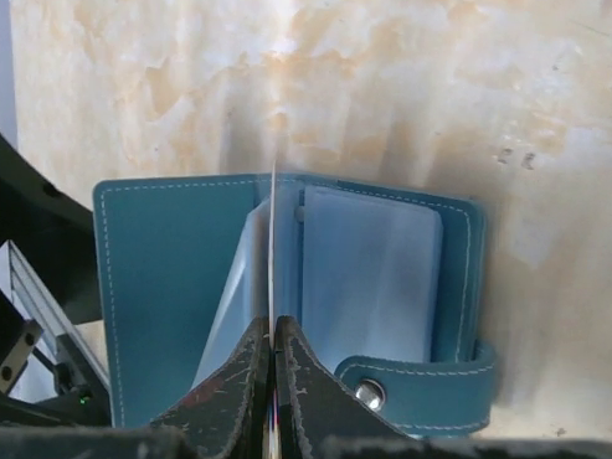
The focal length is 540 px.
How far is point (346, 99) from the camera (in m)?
0.186
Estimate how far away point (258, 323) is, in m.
0.136
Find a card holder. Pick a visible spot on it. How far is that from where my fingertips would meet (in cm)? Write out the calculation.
Where the fingertips would meet: pixel (275, 327), depth ≈ 14.9 cm
Card holder: pixel (375, 273), depth ≈ 16.6 cm
Forward = object depth - fingertip depth = 16.6 - 14.9 = 1.7 cm
Right of the fingertips ≈ 3.1 cm
Down from the fingertips ≈ -1.4 cm
Total distance = √(forward² + right² + down²) = √(1.7² + 3.1² + (-1.4)²) = 3.8 cm
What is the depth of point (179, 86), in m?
0.277
